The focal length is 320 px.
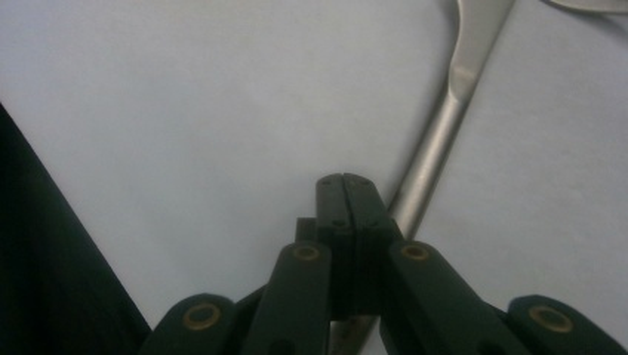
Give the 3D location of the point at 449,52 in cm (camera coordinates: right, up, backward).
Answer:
(4.6, 4.2, -10.8)

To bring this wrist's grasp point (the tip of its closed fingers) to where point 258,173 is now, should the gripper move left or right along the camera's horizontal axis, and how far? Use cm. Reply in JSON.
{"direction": "left", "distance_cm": 2.8}

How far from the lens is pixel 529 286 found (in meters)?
0.10

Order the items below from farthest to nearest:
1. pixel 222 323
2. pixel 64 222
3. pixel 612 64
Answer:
pixel 64 222 → pixel 612 64 → pixel 222 323

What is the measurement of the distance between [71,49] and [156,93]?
3.9cm

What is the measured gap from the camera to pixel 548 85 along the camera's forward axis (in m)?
0.10

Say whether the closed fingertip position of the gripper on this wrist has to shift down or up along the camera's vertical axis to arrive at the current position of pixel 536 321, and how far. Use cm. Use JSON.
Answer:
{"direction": "down", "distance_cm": 1.6}

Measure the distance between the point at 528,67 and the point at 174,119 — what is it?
123 millimetres

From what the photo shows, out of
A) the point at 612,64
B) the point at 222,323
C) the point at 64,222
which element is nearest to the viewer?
the point at 222,323

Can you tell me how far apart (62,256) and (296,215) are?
0.09 m

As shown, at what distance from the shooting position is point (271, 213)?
0.373 ft

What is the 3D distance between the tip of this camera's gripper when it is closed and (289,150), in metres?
0.02

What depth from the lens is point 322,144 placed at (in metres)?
0.11

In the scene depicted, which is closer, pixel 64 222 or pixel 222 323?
pixel 222 323

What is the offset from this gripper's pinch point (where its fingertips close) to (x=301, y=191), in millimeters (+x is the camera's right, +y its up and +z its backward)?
(-13, 2, 0)

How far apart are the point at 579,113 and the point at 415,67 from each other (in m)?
0.05

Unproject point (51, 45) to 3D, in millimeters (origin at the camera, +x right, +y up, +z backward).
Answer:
(-102, 52, -124)

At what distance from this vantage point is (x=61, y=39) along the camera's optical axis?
0.12 metres

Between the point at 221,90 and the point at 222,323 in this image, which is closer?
the point at 222,323

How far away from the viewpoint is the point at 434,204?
0.353 ft

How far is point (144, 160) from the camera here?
11.9cm

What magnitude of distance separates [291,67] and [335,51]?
0.054 ft

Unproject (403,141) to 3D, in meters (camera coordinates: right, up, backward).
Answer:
(0.030, 0.012, -0.109)

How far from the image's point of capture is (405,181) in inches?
4.28

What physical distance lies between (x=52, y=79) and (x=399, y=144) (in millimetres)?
134

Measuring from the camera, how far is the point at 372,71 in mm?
111
